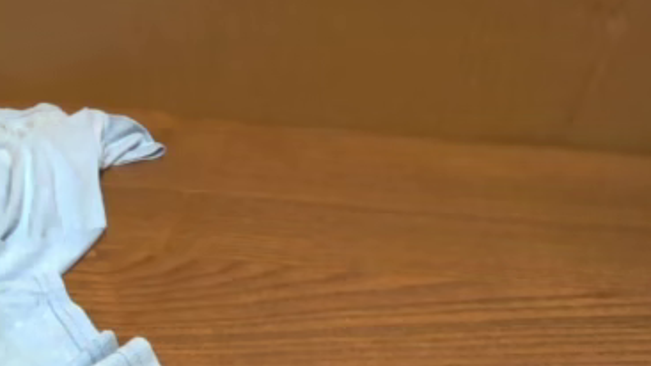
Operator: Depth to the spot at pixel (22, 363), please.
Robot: 27.9 cm.
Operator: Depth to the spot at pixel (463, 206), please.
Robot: 52.1 cm.
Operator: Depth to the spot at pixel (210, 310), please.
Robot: 34.8 cm.
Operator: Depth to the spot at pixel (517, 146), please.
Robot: 65.9 cm.
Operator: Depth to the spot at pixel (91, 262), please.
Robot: 36.5 cm.
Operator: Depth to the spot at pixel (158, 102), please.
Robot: 59.1 cm.
